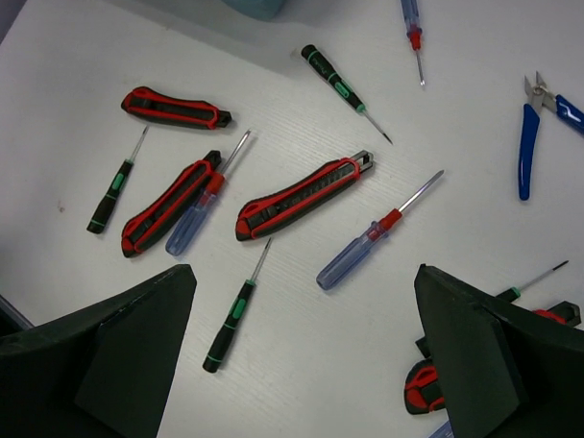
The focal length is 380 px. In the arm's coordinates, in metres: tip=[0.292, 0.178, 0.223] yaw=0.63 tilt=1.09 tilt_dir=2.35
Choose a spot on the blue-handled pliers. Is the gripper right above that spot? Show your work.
Blue-handled pliers: at (539, 96)
Where the gripper would land: (368, 291)
Gap right in the image ≈ 0.163 m
Gap up in the image ≈ 0.173 m
Image right, in the arm's axes = (cos(yaw), sin(yaw)) = (cos(0.63), sin(0.63)) = (0.808, 0.589)
Image up, in the arm's axes = (-sin(yaw), cos(yaw)) = (-0.589, 0.808)
Move = gap right × image right + gap up × image up = 0.163 × (0.808, 0.589) + 0.173 × (-0.589, 0.808) = (0.030, 0.236) m
Target = tip + move = (0.292, 0.178) + (0.030, 0.236) = (0.322, 0.414) m
Length of the move = √(0.030² + 0.236²) = 0.238 m
Lined up (within 0.02 m)? 0.238 ≥ 0.02, so no
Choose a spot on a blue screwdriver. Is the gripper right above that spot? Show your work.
Blue screwdriver: at (359, 248)
Where the gripper would land: (368, 291)
Gap right in the image ≈ -0.005 m
Gap up in the image ≈ 0.039 m
Image right, in the arm's axes = (cos(yaw), sin(yaw)) = (cos(0.63), sin(0.63)) = (0.808, 0.589)
Image up, in the arm's axes = (-sin(yaw), cos(yaw)) = (-0.589, 0.808)
Move = gap right × image right + gap up × image up = -0.005 × (0.808, 0.589) + 0.039 × (-0.589, 0.808) = (-0.027, 0.029) m
Target = tip + move = (0.292, 0.178) + (-0.027, 0.029) = (0.265, 0.207) m
Length of the move = √((-0.027)² + 0.029²) = 0.040 m
Lined up (within 0.02 m)? 0.040 ≥ 0.02, so no
